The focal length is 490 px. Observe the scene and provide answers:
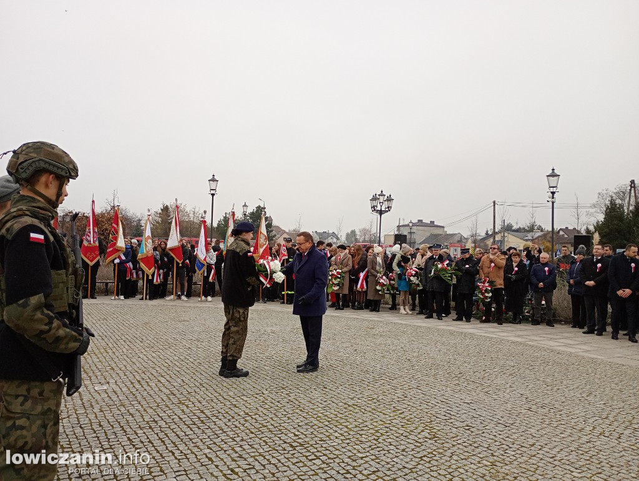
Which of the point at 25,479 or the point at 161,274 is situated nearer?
the point at 25,479

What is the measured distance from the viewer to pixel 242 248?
687 centimetres

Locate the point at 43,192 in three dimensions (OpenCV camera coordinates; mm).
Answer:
(-1597, -279, 2814)

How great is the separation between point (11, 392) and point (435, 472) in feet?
10.2

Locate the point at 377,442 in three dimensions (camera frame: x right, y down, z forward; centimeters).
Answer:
(54, 189, 453)

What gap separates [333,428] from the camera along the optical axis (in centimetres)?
486

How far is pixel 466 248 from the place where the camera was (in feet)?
46.5

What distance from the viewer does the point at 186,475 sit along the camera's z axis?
3787mm

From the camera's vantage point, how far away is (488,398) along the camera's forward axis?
6.04m

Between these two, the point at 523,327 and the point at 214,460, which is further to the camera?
the point at 523,327

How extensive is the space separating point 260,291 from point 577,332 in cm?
1073

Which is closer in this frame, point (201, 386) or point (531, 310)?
point (201, 386)

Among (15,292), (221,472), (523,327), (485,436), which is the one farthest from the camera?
(523,327)

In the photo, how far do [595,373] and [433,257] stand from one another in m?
6.74

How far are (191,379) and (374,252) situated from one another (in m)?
10.3

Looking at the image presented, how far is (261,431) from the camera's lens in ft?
15.6

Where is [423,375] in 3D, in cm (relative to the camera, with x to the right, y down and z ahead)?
(152, 199, 712)

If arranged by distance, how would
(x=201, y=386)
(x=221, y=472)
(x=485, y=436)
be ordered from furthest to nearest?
(x=201, y=386) → (x=485, y=436) → (x=221, y=472)

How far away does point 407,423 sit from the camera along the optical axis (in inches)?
198

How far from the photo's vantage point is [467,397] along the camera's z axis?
608 centimetres

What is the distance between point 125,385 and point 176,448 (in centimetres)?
237

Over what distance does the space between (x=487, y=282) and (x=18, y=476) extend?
12600 millimetres

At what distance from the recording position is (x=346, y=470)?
13.0 feet
